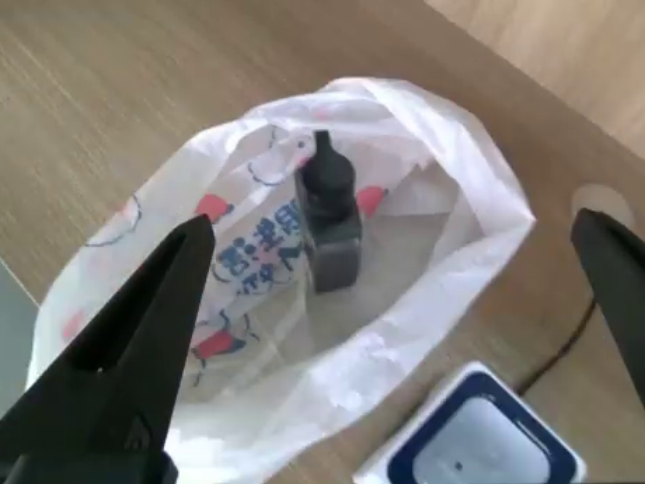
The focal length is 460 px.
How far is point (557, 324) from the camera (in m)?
0.345
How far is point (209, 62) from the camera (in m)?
0.400
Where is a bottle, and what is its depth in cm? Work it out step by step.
Position in the image: (326, 174)
Endpoints: (301, 214), (357, 207)
Apparent size = √((357 − 301)² + (214 − 207)²) = 56 px
Actual size ≈ 3.8 cm
Distance = focal length × actual size ÷ apparent size = 460 × 3.8 ÷ 56 = 31.2 cm
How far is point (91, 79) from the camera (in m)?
0.388
